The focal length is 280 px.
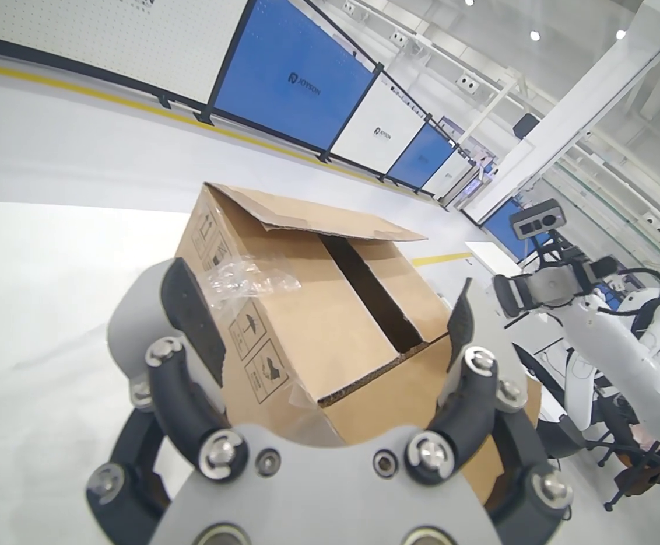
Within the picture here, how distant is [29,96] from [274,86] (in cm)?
165.4

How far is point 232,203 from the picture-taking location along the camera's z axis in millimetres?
273

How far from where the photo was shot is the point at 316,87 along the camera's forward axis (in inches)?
99.04

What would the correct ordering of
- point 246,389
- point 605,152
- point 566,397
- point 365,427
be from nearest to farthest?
point 365,427
point 246,389
point 566,397
point 605,152

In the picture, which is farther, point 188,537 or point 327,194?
point 327,194

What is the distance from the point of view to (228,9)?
5.695 feet

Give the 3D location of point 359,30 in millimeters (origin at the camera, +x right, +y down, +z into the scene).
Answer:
(635, -5300, 5790)

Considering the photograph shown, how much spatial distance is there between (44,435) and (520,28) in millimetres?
7736

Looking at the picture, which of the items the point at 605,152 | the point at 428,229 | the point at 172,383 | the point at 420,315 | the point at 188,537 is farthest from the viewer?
the point at 605,152

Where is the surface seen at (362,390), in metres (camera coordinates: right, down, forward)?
(0.024, 0.087, 0.206)

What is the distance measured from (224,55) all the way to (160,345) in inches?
101.10

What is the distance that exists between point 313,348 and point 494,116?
286.42 inches

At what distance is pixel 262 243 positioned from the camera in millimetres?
253

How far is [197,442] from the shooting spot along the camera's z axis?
0.208 ft

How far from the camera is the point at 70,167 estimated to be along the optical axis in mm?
1183

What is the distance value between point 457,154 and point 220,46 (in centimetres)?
421.3

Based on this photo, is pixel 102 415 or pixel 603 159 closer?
pixel 102 415

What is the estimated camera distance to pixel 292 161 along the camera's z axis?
8.987ft

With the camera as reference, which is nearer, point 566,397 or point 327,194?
point 566,397

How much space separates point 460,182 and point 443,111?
1676 millimetres

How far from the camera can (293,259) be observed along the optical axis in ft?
0.86

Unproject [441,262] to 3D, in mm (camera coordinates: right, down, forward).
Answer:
(1365, -125, 3419)

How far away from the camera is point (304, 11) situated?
2.10 metres
